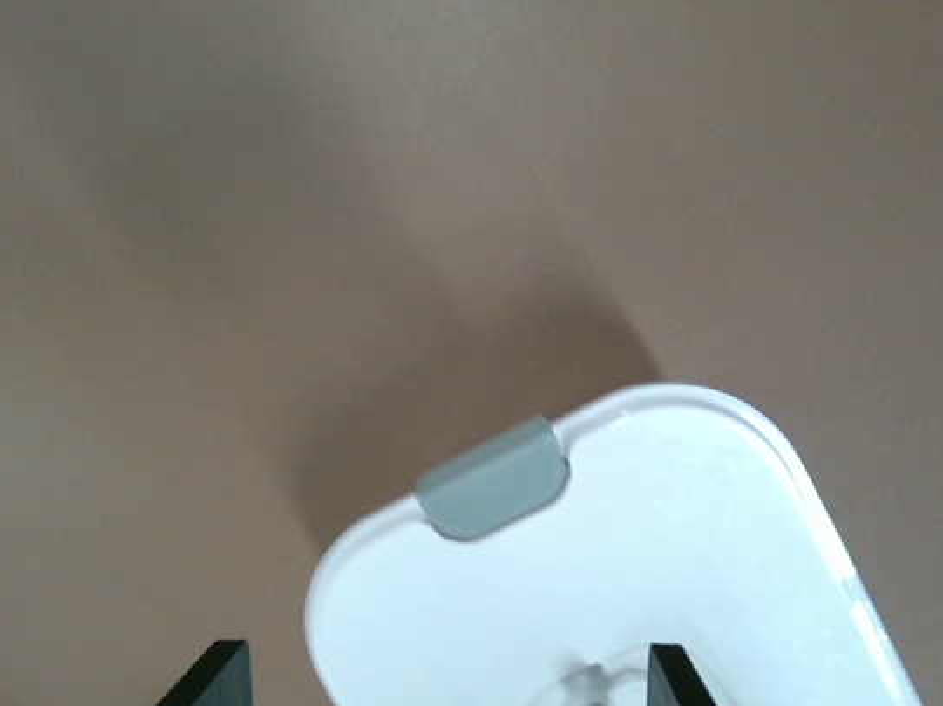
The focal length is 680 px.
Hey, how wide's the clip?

~0.036m

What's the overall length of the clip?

~0.065m

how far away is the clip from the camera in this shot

~0.280m

